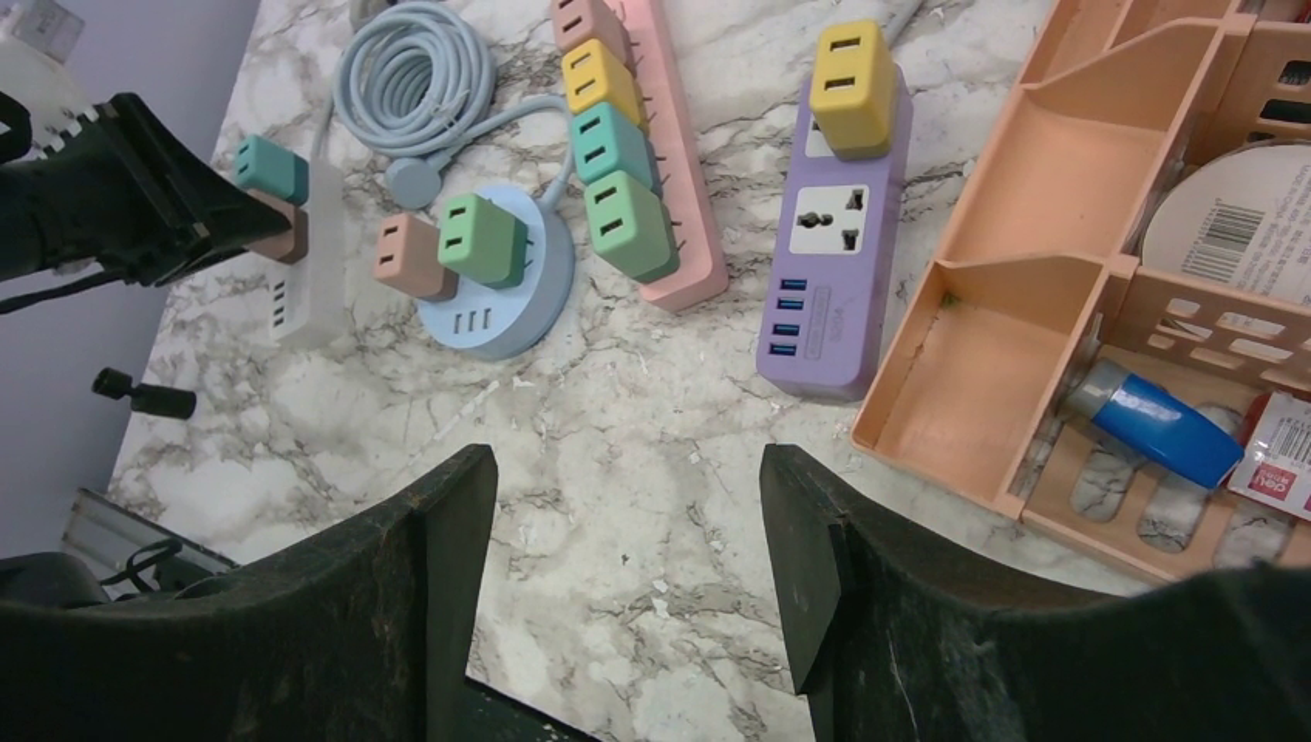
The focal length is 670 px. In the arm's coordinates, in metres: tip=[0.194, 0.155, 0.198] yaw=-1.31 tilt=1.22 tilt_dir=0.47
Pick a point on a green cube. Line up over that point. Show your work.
Green cube: at (484, 235)
Spot straight below the gripper: (842, 514)
Offset right in the image ≈ -0.166 m
Offset up in the image ≈ 0.154 m
Image right, in the arm's axes = (cos(yaw), sin(yaw)) = (cos(-1.31), sin(-1.31)) = (0.258, -0.966)
Image up, in the arm's axes = (-sin(yaw), cos(yaw)) = (0.966, 0.258)
Move = offset right × image right + offset up × image up = -0.166 × (0.258, -0.966) + 0.154 × (0.966, 0.258) = (0.106, 0.200) m
New position = tip + move = (0.194, 0.155) + (0.106, 0.200) = (0.300, 0.355) m
Length of the move = √(0.106² + 0.200²) = 0.226 m
Lined up already (within 0.02 m)? 0.226 ≥ 0.02, so no
